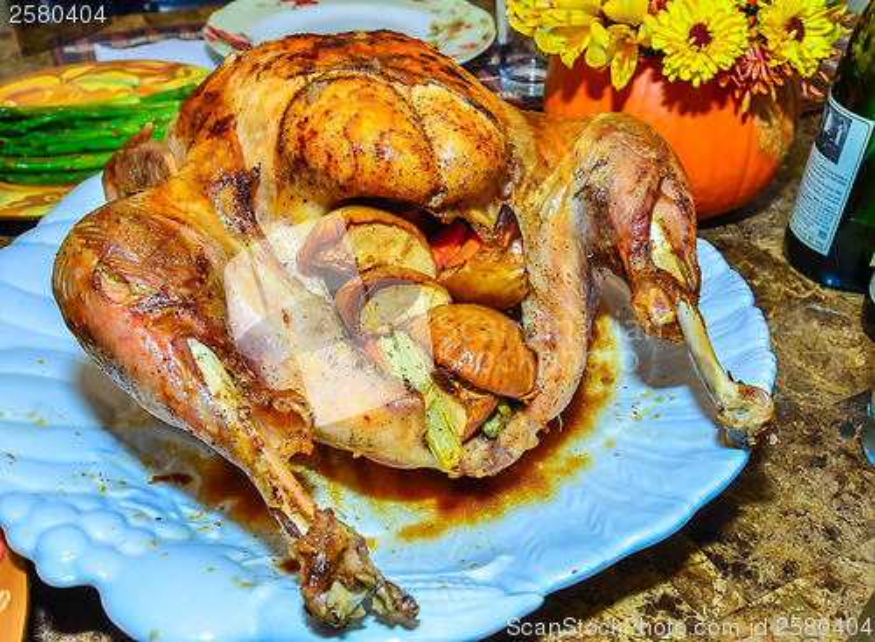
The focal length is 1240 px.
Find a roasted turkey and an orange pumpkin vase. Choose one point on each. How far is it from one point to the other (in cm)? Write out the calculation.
Roasted turkey: at (289, 273), depth ≈ 63.3 cm
Orange pumpkin vase: at (690, 125), depth ≈ 78.3 cm
Gap in the image plane ≈ 25.5 cm
Depth gap = 78.3 - 63.3 = 15.0 cm
Straight-line distance = √(gap in the image plane² + depth gap²) = √(25.5² + 15.0²) = 29.6 cm
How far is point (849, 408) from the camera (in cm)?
70.8
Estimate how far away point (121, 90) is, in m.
0.929
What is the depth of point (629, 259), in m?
0.641
